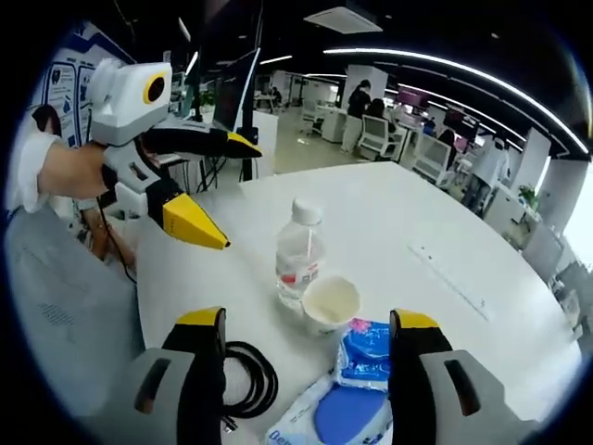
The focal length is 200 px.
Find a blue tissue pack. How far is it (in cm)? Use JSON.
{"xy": [363, 365], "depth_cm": 20.0}
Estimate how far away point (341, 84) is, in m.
4.61
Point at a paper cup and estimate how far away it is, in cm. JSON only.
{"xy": [330, 298], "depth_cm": 22.5}
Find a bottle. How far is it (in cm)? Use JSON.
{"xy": [301, 249], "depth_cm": 21.6}
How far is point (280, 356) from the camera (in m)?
0.22
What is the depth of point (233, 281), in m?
0.31
